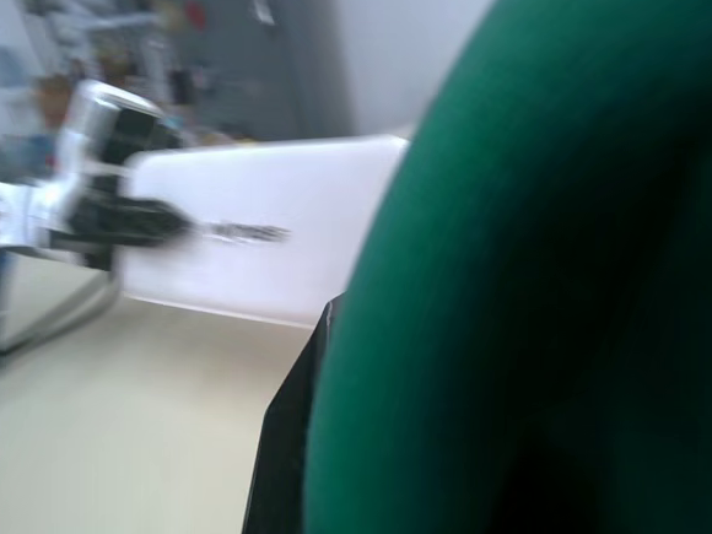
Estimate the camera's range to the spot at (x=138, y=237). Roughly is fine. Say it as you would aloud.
two hundred seventy-nine millimetres

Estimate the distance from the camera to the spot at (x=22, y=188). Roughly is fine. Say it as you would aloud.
three hundred forty millimetres

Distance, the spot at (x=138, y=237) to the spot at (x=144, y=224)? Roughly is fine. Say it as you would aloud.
ten millimetres

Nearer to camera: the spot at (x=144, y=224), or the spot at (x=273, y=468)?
the spot at (x=273, y=468)

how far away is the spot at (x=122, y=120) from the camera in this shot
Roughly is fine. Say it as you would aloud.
three hundred two millimetres

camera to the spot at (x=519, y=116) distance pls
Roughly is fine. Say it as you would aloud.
fifty-two millimetres

